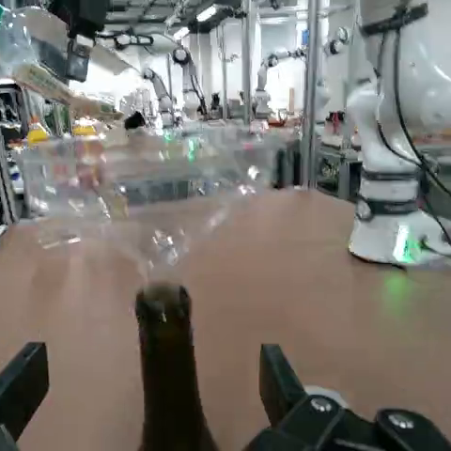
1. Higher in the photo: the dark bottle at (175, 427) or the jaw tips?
the jaw tips
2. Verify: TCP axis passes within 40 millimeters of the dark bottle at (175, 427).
no
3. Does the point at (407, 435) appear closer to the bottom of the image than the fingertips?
yes
